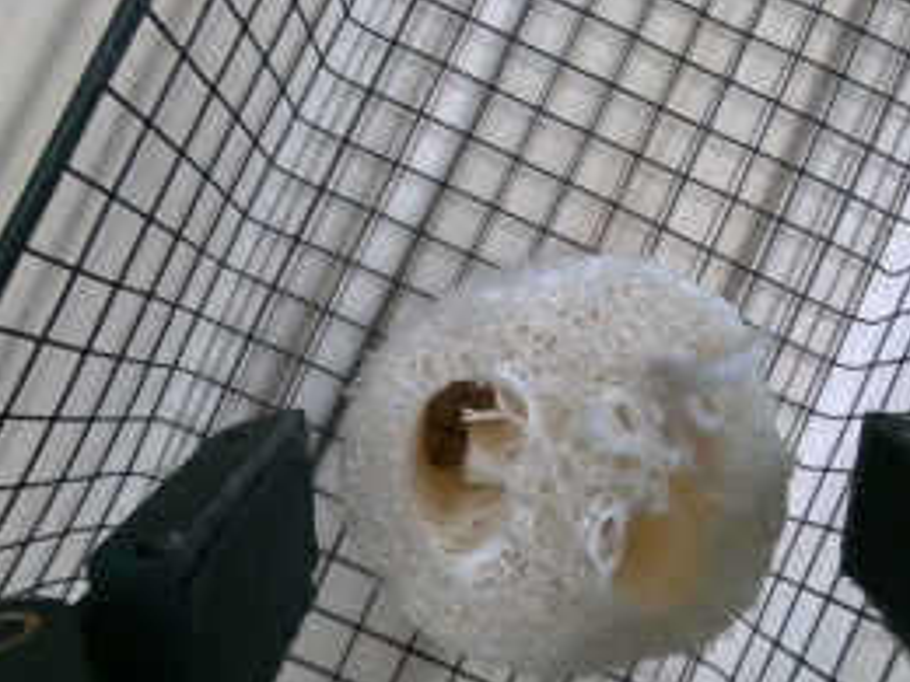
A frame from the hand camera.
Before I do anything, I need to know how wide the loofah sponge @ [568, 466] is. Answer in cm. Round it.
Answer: 6
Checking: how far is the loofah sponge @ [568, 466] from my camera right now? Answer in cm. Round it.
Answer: 10
